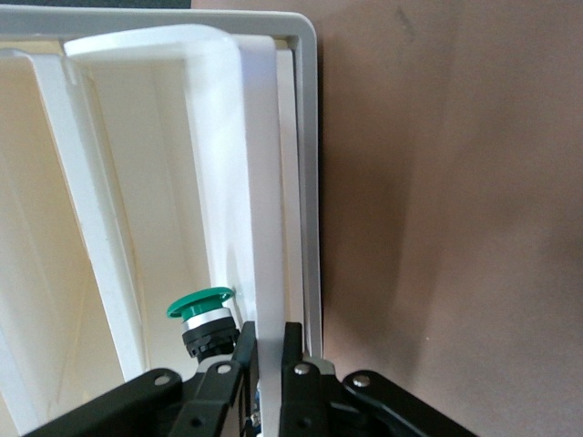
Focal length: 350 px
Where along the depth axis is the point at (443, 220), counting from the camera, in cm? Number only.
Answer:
16.3
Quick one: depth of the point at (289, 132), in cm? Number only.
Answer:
24.5
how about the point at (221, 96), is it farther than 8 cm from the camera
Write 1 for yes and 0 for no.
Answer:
1
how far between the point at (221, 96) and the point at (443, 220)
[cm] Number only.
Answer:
11.2
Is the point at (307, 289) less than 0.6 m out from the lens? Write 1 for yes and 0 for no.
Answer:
1
